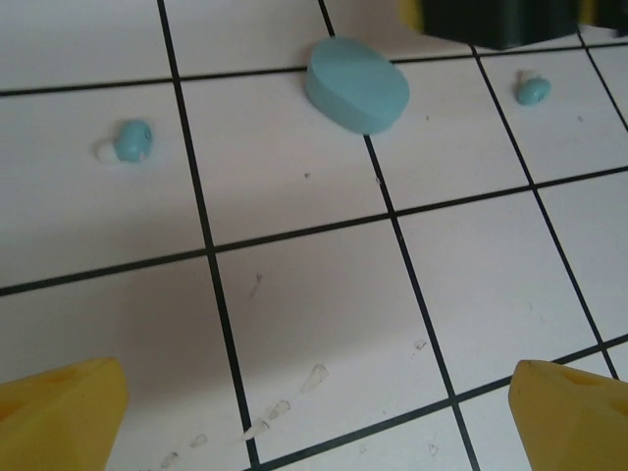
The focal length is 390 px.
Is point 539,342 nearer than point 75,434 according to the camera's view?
No

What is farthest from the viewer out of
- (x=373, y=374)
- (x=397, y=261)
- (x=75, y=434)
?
(x=397, y=261)

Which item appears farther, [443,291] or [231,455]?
[443,291]

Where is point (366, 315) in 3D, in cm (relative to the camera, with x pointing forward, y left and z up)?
(19.6, -2.7, -3.9)

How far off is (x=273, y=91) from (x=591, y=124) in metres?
0.22

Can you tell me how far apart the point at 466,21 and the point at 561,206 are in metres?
0.16

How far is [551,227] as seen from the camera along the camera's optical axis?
0.24 m

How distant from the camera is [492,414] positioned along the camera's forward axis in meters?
0.19

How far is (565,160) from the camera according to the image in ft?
0.83

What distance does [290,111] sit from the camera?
0.22 metres

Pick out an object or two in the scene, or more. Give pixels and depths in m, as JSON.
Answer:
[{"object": "earbud", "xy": [130, 142], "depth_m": 0.184}]

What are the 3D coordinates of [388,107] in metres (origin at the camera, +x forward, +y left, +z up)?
(0.209, -0.041, 0.070)

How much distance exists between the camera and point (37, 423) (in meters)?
0.06

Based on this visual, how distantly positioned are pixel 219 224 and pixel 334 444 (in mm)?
117

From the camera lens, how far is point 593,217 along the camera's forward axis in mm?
245

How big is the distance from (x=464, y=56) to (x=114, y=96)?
0.733 feet

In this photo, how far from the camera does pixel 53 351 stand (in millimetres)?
163

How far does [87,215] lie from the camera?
183mm
